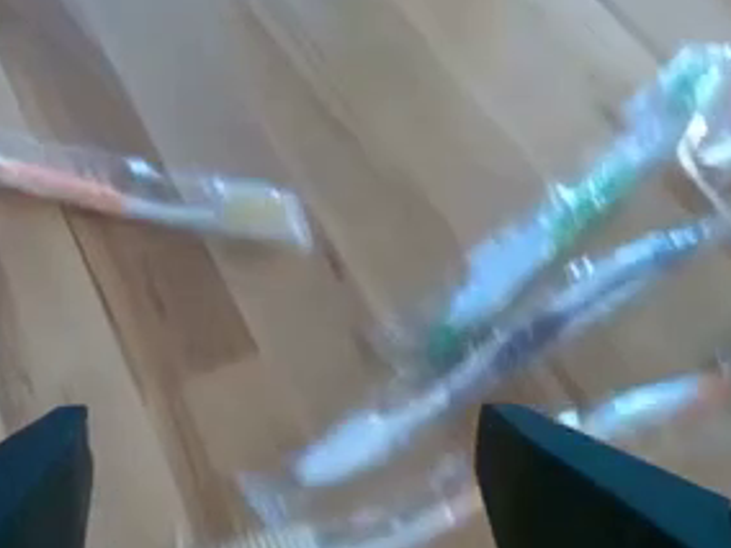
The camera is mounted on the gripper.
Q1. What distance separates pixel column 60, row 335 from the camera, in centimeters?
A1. about 27.1cm

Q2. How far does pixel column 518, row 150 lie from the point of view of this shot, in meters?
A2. about 0.351m

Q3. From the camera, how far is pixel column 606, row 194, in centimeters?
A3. about 34.2cm

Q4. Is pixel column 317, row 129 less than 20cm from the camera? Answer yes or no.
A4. no

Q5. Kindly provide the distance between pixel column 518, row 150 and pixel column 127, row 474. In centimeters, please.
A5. about 20.1cm

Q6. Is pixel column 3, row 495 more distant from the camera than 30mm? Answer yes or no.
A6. yes

